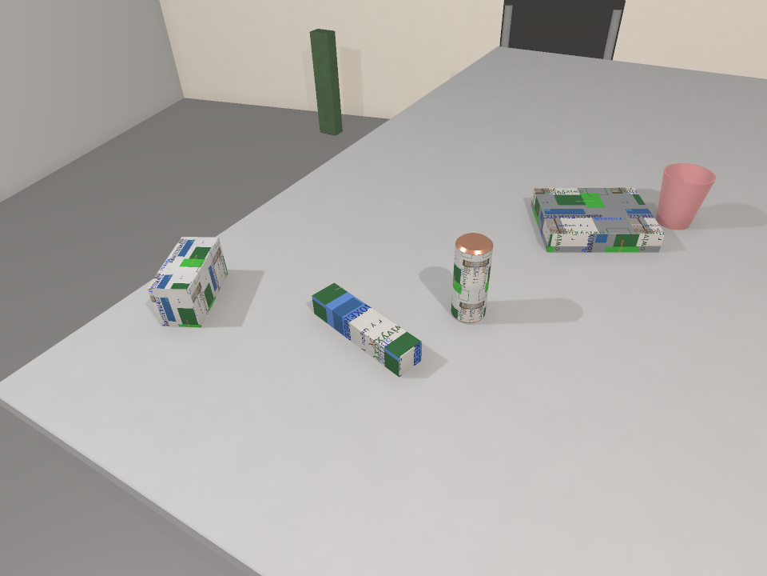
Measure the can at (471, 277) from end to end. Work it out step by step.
True size ≈ 13.8 cm
Edges: (469, 322), (474, 233)
Size in pixels = √((474 - 469)² + (322 - 233)²) = 89 px
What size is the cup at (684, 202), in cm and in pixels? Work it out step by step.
True size ≈ 12.3 cm
Edges: (680, 230), (691, 164)
Size in pixels = √((691 - 680)² + (230 - 164)²) = 67 px
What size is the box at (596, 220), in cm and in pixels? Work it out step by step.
True size ≈ 20.5 cm
Edges: (536, 220), (655, 220)
Size in pixels = 655 - 536 = 119 px
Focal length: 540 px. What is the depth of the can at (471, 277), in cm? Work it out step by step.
Depth = focal length · true size / size in pixels = 540 · 13.8 / 89 = 83.7 cm
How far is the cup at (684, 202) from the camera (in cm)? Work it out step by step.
Depth = focal length · true size / size in pixels = 540 · 12.3 / 67 = 99.1 cm
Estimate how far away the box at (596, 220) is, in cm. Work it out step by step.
Depth = focal length · true size / size in pixels = 540 · 20.5 / 119 = 93.0 cm
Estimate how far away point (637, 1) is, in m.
2.578
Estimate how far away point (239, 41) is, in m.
3.367
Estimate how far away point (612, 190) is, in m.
1.061
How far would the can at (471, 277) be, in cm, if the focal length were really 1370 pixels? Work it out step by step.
Depth = focal length · true size / size in pixels = 1370 · 13.8 / 89 = 212.4 cm
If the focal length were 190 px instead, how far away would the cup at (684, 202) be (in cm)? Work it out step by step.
Depth = focal length · true size / size in pixels = 190 · 12.3 / 67 = 34.9 cm
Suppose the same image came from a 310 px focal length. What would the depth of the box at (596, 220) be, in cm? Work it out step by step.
Depth = focal length · true size / size in pixels = 310 · 20.5 / 119 = 53.4 cm
